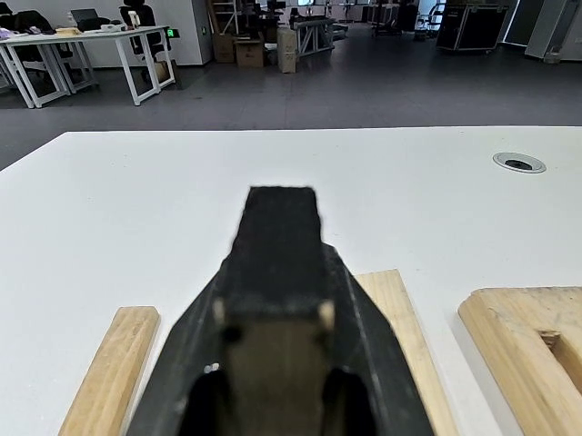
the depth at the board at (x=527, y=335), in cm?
It's roughly 15.2 cm from the lens.
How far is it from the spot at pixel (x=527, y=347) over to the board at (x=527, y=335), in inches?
Somewhere around 0.3 in.
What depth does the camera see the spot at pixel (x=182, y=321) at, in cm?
Depth: 7.9 cm.
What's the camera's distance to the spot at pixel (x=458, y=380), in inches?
Roughly 6.3 in from the viewpoint.
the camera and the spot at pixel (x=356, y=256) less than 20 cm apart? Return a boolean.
false
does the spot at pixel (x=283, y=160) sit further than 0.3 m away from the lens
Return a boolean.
true
